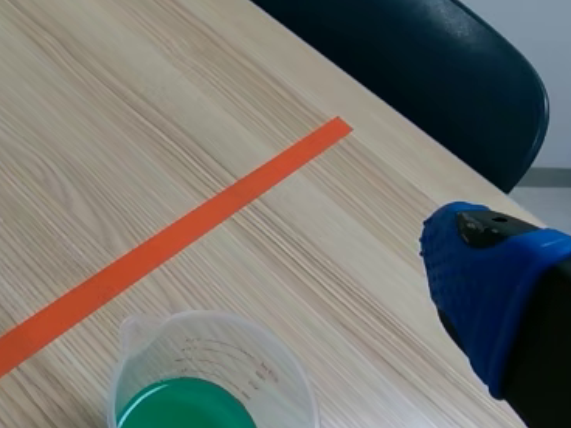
**Question:** Compute the norm of the vector from pixel [221, 92] to pixel [214, 399]. (in m)
**Answer:** roughly 0.288 m

**Question:** Not the pixel distance, the real one: how far is pixel [388, 17] from pixel [436, 202] in m?
**Answer:** roughly 0.210 m

**Question:** distance camera pixel [221, 92]
(in m)
**Answer:** roughly 0.524 m

**Question:** How far is pixel [214, 399] from me, looking through this camera in m?
**Answer:** roughly 0.322 m

**Question:** Tell me the distance between the camera and pixel [44, 96]. (in m)
**Answer:** roughly 0.452 m

**Question:** How far is pixel [388, 17] from where the picture was taken in m?
**Answer:** roughly 0.619 m

